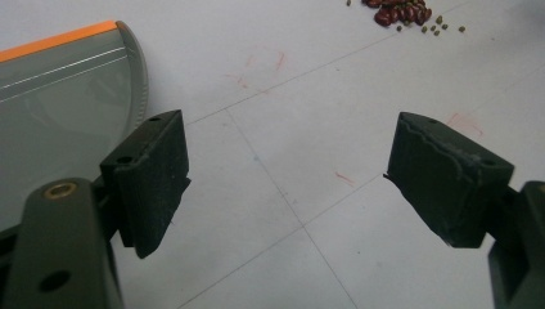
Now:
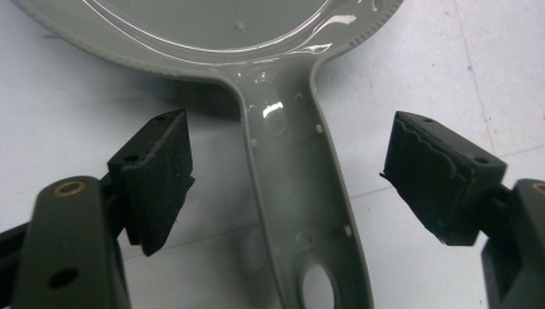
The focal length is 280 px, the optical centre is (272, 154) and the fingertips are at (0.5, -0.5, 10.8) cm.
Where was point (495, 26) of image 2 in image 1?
[270, 120]
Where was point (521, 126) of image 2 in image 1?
[318, 189]
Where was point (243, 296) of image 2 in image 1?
out of view
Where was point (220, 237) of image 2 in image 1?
out of view
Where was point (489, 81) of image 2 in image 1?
[276, 163]
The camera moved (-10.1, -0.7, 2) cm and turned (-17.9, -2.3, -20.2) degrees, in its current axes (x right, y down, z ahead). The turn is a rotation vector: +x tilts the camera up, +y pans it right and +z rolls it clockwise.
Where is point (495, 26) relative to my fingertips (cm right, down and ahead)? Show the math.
Same point in image 1: (270, 120)
Lens distortion: small
Without the rotation = (270, 120) rotated by (17.9, 2.3, 20.2) degrees = (311, 30)
Shift in x = 311 - 495 = -184 px
Pixels from centre = 311 - 272 = 39 px
Depth = (focal length * move right - pixels from centre * move ahead) / shift = (280 * (-10.1) - 39 * 2) / (-184) = (-2828 - 78) / (-184) = -2906 / (-184) = 15.8 cm
Right of the camera = (x - centre x) * depth / focal length = (495 - 272) * 15.8 / 280 = 12.6 cm
Down from the camera = (y - centre y) * depth / focal length = (26 - 154) * 15.8 / 280 = -7.2 cm
Offset = (right, down, depth) - fingertips = (12.6, -7.2, 15.8) - (0.5, -0.5, 10.8) = (12.1, -6.7, 5.0) cm
Would closing now pinch that exact spot? no
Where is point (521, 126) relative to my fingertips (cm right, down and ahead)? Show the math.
Same point in image 1: (318, 189)
Lens distortion: small
Without the rotation = (318, 189) rotated by (17.9, 2.3, 20.2) degrees = (330, 119)
Shift in x = 330 - 521 = -191 px
Pixels from centre = 330 - 272 = 58 px
Depth = (focal length * move right - pixels from centre * move ahead) / shift = (280 * (-10.1) - 58 * 2) / (-191) = (-2828 - 116) / (-191) = -2944 / (-191) = 15.4 cm
Right of the camera = (x - centre x) * depth / focal length = (521 - 272) * 15.4 / 280 = 13.7 cm
Down from the camera = (y - centre y) * depth / focal length = (126 - 154) * 15.4 / 280 = -1.5 cm
Offset = (right, down, depth) - fingertips = (13.7, -1.5, 15.4) - (0.5, -0.5, 10.8) = (13.2, -1.0, 4.6) cm
Would closing now pinch that exact spot? no
